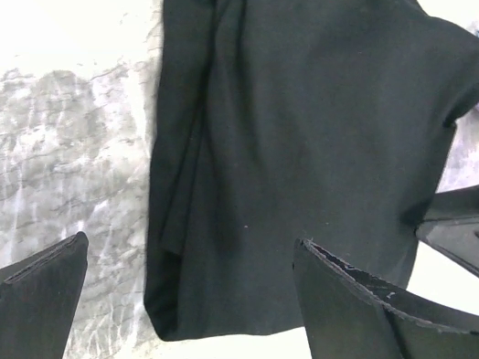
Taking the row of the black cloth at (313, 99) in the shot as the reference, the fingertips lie below it.
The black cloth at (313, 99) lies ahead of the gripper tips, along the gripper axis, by 0.106 m.
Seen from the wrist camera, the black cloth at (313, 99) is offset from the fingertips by 0.071 m to the right.
